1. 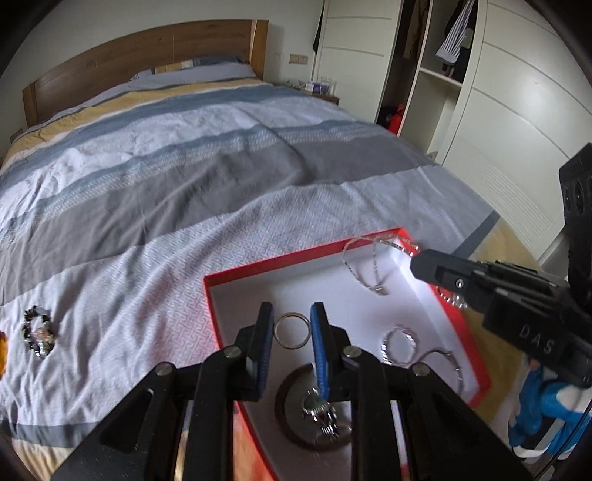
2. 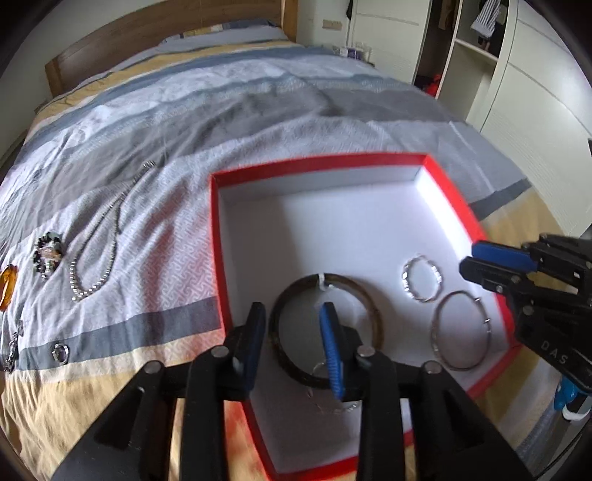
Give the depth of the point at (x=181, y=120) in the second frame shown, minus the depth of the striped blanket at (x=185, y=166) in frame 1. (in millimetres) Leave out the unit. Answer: -45
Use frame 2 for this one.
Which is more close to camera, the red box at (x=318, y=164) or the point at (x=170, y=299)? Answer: point at (x=170, y=299)
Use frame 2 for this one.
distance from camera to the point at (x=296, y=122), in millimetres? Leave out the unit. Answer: 242
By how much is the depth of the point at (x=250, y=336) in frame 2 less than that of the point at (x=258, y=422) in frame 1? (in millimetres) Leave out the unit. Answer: 38
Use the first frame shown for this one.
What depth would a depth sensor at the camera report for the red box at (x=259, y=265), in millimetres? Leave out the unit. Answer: 178
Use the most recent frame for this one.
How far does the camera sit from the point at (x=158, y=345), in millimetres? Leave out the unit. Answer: 122
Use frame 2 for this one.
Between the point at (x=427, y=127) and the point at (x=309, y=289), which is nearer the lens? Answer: point at (x=309, y=289)
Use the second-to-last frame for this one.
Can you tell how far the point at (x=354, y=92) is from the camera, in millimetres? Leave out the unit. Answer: 1286
